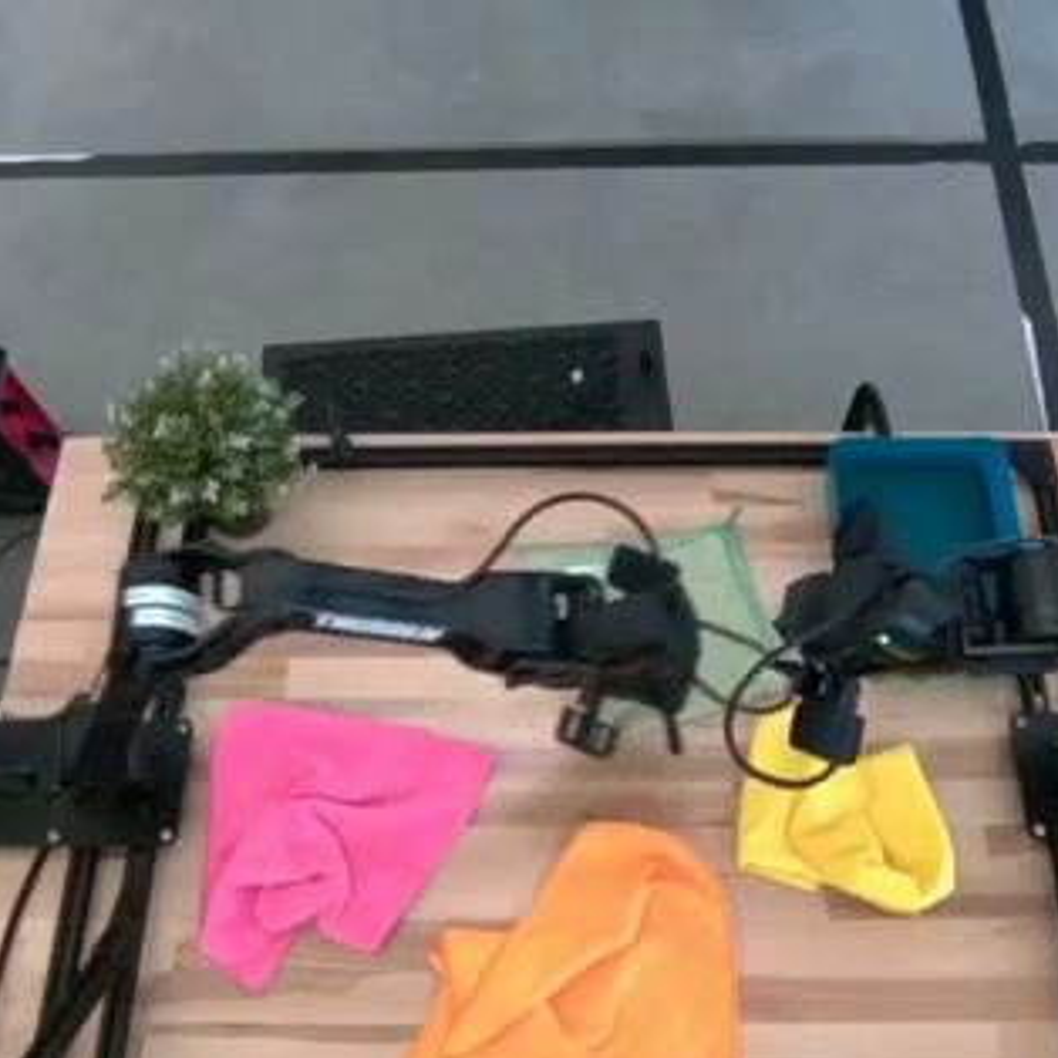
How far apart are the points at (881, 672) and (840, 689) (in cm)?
3.8
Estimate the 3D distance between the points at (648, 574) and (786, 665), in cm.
14.2
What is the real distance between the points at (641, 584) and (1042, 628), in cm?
34.6
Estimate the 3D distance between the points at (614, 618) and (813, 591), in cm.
14.7
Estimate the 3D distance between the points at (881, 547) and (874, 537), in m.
0.011
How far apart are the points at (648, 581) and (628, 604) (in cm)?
12.5
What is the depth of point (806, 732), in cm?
80.4
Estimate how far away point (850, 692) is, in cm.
83.0
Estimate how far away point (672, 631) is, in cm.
80.0
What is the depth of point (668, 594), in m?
0.818
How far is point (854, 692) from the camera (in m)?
0.843
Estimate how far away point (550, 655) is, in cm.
79.7
